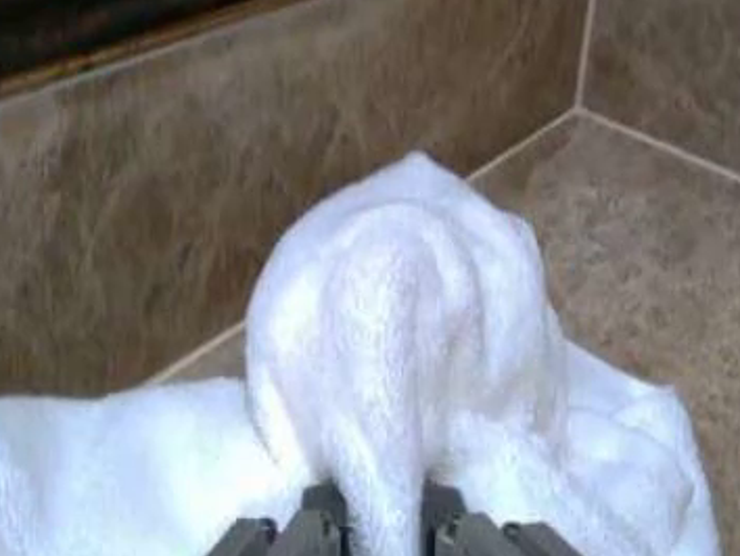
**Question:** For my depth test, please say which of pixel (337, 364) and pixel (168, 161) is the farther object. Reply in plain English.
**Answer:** That's pixel (168, 161).

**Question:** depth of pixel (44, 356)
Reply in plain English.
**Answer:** Pixel (44, 356) sits about 11 in away.

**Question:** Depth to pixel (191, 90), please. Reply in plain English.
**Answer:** That's 12 in.

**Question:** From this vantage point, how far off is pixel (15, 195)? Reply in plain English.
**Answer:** Looks like 10 in.

